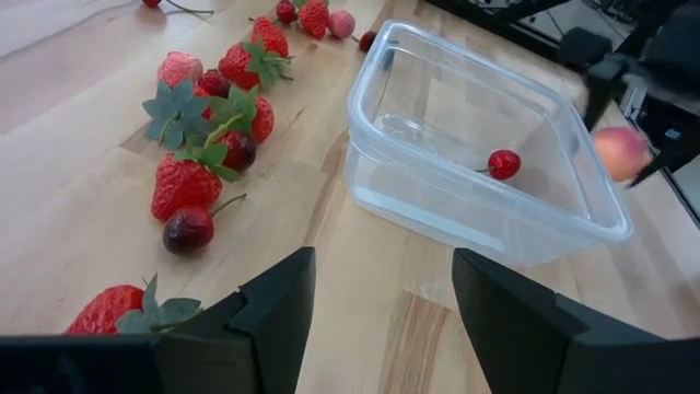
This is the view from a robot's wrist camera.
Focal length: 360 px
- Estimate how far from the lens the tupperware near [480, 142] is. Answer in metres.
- Looking through the camera, the tupperware near [480, 142] is about 0.345 m away.
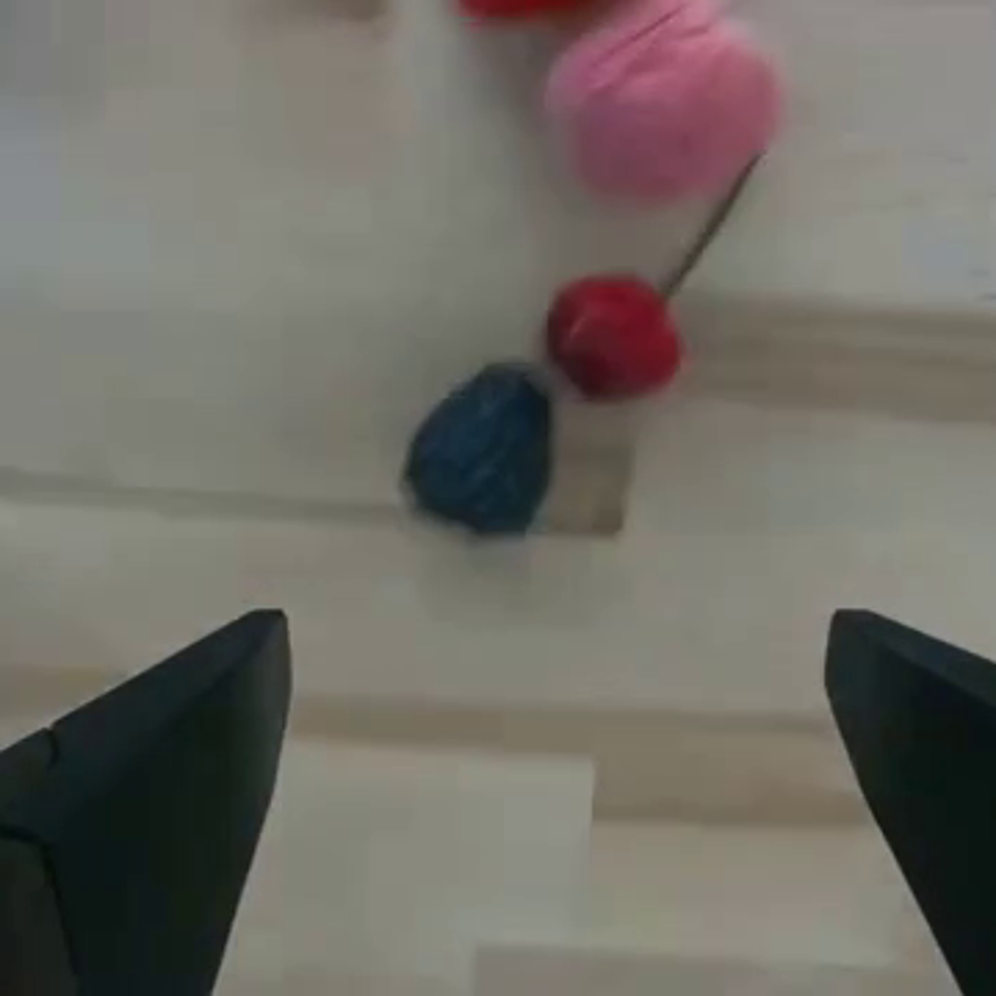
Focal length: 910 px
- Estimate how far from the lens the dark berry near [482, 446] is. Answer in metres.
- Looking through the camera, the dark berry near [482, 446] is about 0.139 m away.
